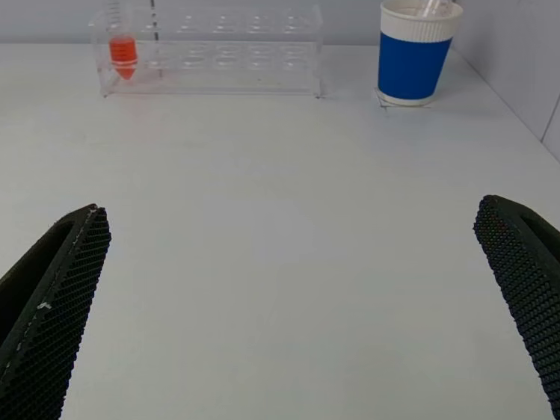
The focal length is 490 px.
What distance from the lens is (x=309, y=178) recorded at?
0.401 metres

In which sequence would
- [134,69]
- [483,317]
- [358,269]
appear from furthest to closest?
1. [134,69]
2. [358,269]
3. [483,317]

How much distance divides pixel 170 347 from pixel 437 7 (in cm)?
42.2

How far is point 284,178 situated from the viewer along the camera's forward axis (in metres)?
0.398

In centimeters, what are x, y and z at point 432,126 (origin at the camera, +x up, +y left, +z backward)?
(8.0, -14.6, -48.3)

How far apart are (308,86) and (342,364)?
1.176 feet

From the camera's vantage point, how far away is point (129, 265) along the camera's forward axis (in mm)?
309

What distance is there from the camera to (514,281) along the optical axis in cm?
11.0

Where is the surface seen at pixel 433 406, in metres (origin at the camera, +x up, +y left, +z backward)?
(-0.096, -0.075, -0.237)

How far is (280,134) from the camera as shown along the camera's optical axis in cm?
46.0

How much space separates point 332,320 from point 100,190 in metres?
0.213

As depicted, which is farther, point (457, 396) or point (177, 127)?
point (177, 127)

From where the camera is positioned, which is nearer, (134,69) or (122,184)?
(122,184)

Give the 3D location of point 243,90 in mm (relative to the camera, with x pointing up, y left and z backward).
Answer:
(130, 41, -537)

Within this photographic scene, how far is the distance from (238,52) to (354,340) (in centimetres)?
42.7

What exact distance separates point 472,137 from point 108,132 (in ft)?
1.120

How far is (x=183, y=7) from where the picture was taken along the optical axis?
655 mm

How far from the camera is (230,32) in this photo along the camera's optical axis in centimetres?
67.7

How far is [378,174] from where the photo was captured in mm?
409

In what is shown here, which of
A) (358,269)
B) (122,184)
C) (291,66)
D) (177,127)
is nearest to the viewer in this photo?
(358,269)

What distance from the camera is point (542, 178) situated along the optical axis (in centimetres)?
41.4

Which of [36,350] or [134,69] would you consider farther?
[134,69]

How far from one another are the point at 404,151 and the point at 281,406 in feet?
0.909
